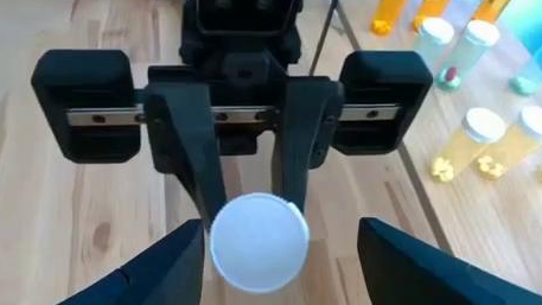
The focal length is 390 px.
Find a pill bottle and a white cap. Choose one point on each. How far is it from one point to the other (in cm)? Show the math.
Pill bottle: at (478, 132), depth ≈ 25.6 cm
White cap: at (260, 230), depth ≈ 10.0 cm
Difference in the image plane ≈ 15.6 cm
Depth difference = 25.6 − 10.0 = 15.6 cm
Straight-line distance = √(difference in the image plane² + depth difference²) = √(15.6² + 15.6²) = 22.1 cm
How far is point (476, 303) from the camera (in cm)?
6.1
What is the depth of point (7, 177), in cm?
41.7
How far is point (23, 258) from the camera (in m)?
0.372
